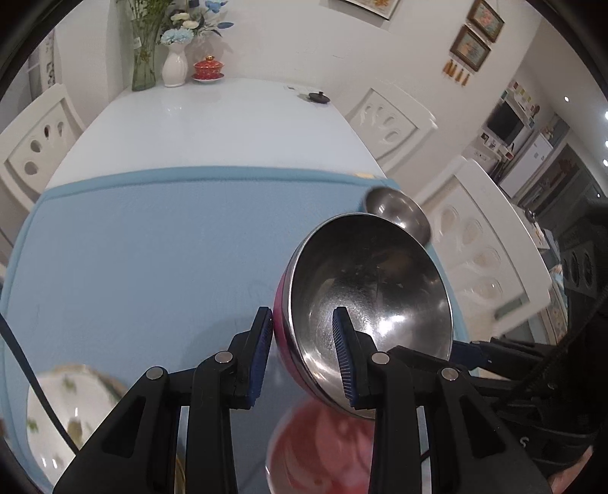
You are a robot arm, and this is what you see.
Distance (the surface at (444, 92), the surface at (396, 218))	1.09 metres
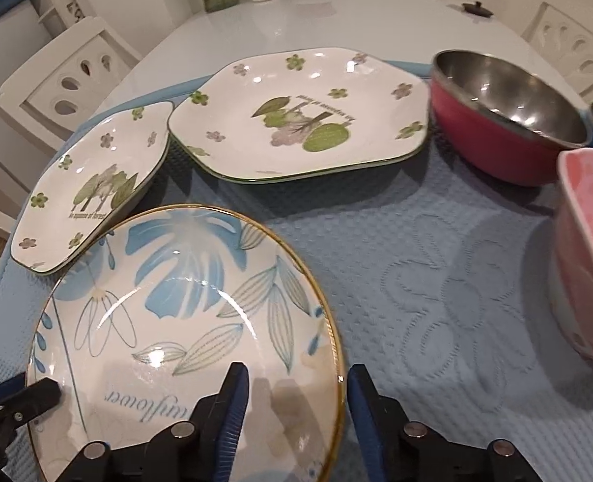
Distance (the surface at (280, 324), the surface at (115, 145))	0.26 metres
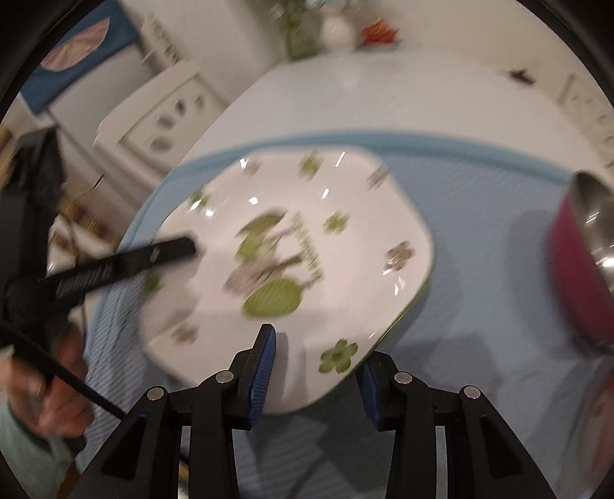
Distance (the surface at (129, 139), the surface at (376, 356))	0.51 metres
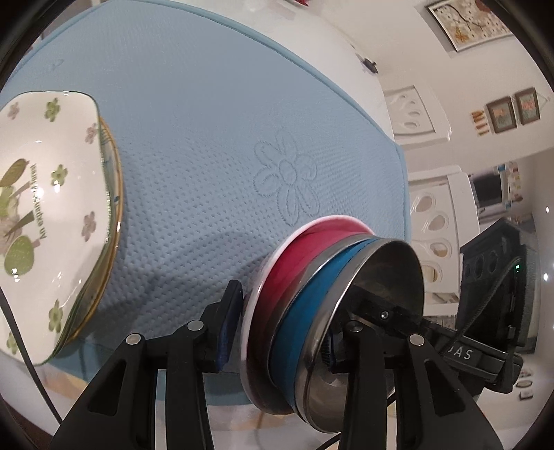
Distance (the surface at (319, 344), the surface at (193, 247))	0.12 metres
